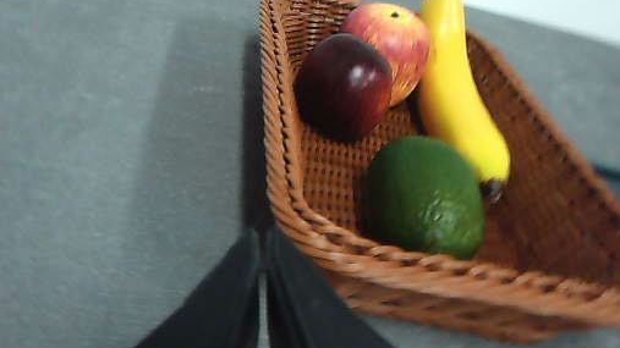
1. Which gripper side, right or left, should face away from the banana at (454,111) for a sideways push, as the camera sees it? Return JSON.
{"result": "left"}
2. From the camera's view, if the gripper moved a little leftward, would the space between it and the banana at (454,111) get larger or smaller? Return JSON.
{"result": "larger"}
